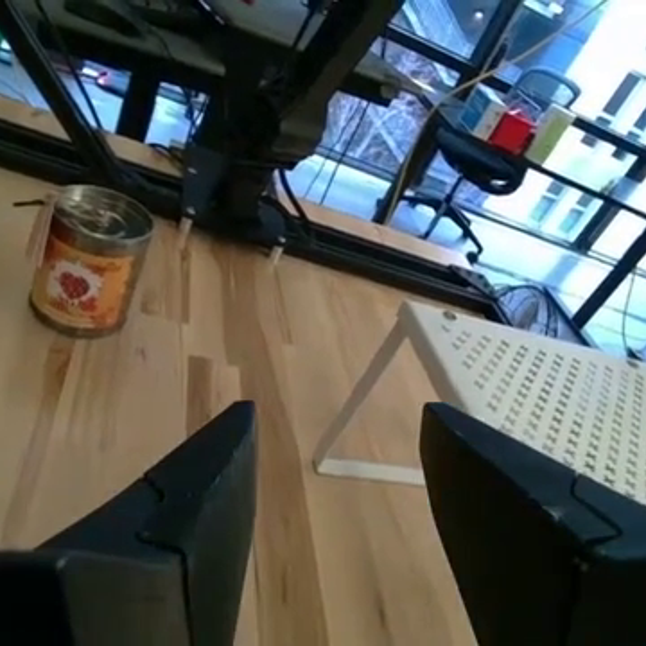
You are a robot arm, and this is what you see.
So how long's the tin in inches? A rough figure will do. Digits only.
5
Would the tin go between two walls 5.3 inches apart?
Yes
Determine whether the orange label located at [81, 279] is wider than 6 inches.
No
